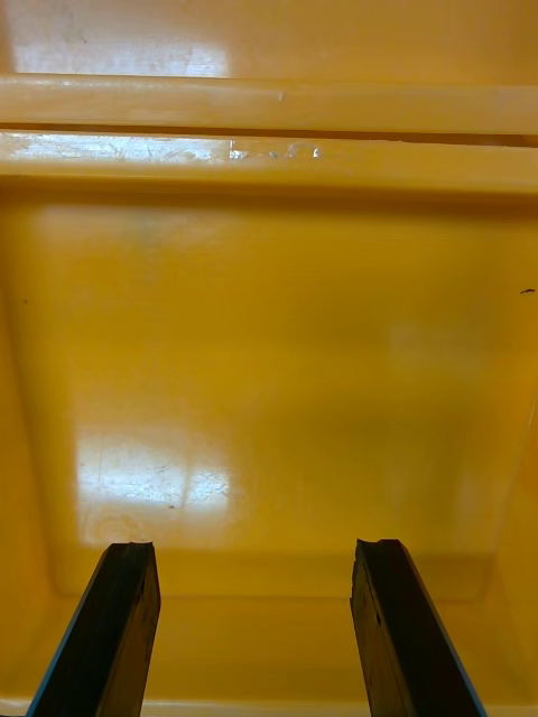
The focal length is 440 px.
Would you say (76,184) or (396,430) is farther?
(396,430)

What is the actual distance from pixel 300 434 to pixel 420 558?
0.422ft

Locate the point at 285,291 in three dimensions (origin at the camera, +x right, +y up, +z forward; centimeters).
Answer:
(1.4, 2.9, 23.3)

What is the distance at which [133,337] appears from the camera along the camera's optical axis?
0.791ft

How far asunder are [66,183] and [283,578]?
10.74 inches

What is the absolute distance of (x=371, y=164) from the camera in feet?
0.504

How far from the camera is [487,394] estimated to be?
0.254 meters

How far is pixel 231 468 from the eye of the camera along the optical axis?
0.270 meters

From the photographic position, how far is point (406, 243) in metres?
0.225

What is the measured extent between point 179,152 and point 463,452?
232 mm

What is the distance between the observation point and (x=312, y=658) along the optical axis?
0.896ft

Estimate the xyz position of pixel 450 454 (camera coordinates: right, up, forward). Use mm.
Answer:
(117, -65, 268)

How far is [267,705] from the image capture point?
9.96 inches

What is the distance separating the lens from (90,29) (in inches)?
7.58

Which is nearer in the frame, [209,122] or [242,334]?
[209,122]

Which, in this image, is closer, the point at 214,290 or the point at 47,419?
the point at 214,290

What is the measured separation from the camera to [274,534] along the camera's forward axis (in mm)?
287

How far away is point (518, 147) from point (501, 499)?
0.220 meters

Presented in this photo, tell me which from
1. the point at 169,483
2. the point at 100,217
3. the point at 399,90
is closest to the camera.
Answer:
the point at 399,90

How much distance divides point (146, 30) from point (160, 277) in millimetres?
110

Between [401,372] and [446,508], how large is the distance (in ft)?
0.337

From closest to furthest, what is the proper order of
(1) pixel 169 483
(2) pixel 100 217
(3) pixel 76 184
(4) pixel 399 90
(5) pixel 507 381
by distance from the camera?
1. (4) pixel 399 90
2. (3) pixel 76 184
3. (2) pixel 100 217
4. (5) pixel 507 381
5. (1) pixel 169 483

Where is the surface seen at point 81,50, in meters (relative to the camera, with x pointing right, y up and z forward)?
(-0.079, 0.133, 0.195)
